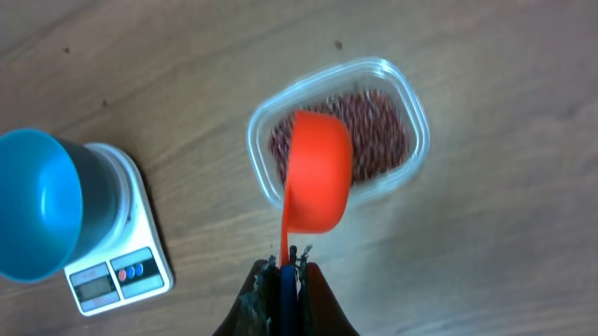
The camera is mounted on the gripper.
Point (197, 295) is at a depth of 38.3 centimeters.
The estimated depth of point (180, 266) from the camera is 39.1 centimeters.
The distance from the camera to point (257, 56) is 37.4 centimeters.
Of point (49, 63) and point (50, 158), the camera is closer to point (50, 158).
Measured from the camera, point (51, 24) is 46.7 centimeters away.
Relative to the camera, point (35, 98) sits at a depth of 47.1 centimeters.
